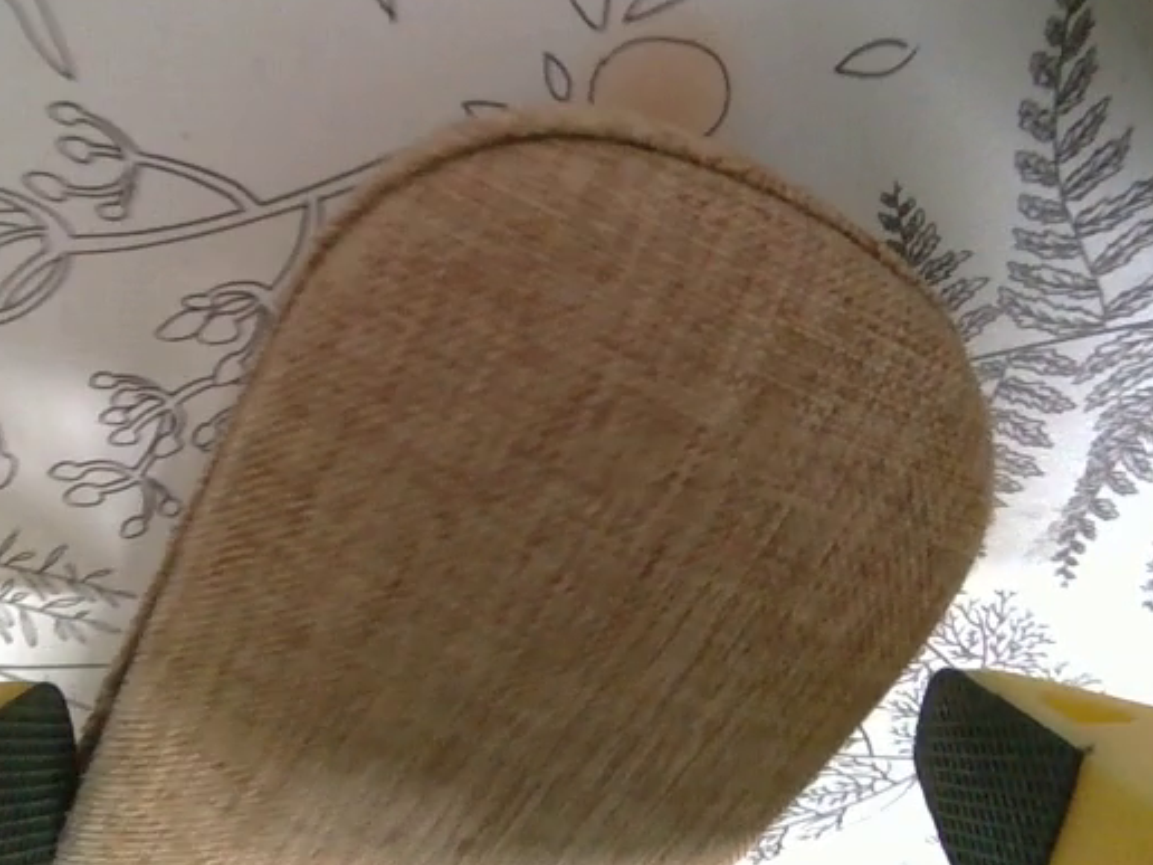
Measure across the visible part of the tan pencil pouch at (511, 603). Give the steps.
Physical size: about 5.9 cm
Opposite edges: (213, 464), (835, 754)
Apparent size = sqrt((835 - 213)^2 + (754 - 464)^2) = 686 px
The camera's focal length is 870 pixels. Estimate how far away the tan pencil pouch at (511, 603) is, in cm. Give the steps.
Distance = focal length * physical size / apparent size = 870 * 5.9 / 686 = 7.5 cm
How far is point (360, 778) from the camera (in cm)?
7.8
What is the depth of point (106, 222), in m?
0.086
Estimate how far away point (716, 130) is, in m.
0.081
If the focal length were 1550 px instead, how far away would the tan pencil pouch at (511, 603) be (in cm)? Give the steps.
Distance = focal length * physical size / apparent size = 1550 * 5.9 / 686 = 13.3 cm
